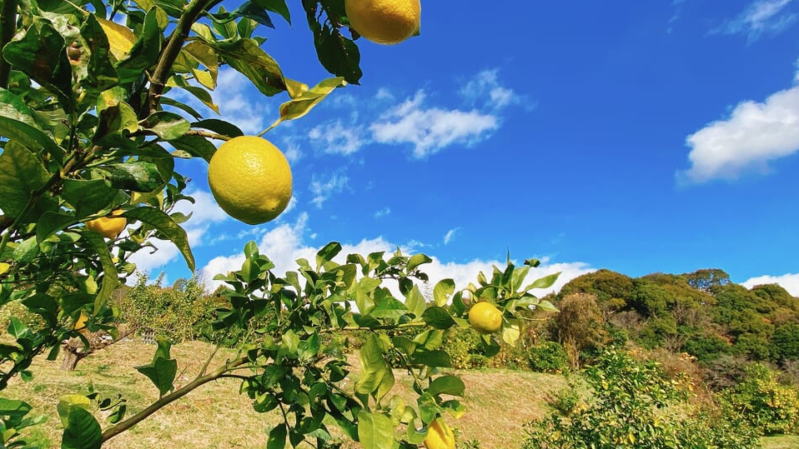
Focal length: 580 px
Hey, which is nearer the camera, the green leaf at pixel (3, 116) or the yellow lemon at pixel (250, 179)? The green leaf.
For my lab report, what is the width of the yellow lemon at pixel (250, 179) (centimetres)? 7.4 cm.
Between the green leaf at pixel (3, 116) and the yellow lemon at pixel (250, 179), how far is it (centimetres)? 18.9 cm.
